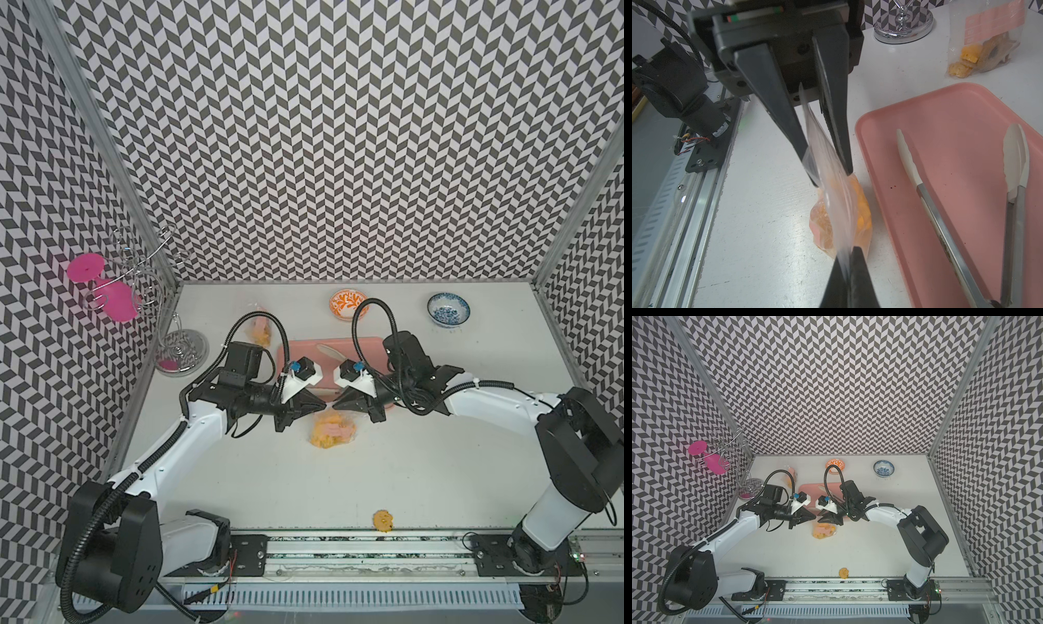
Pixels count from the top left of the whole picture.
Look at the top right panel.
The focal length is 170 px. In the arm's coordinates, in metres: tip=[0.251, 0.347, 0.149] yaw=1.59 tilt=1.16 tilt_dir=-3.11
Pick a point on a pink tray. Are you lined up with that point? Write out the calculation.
Pink tray: at (954, 120)
Going straight down, the gripper lands at: (844, 258)
Offset right in the picture ≈ 0.203 m
Offset up in the picture ≈ 0.228 m
Picture right, in the arm's axes = (cos(yaw), sin(yaw)) = (cos(1.59), sin(1.59)) = (-0.019, 1.000)
Picture up, in the arm's axes = (-sin(yaw), cos(yaw)) = (-1.000, -0.019)
Move = offset right × picture right + offset up × picture up = 0.203 × (-0.019, 1.000) + 0.228 × (-1.000, -0.019) = (-0.232, 0.199) m
Goal = tip + move = (0.251, 0.347) + (-0.232, 0.199) = (0.019, 0.546) m
Length of the move = √((-0.232)² + 0.199²) = 0.306 m
Lined up (within 0.02 m)? 0.306 ≥ 0.02, so no
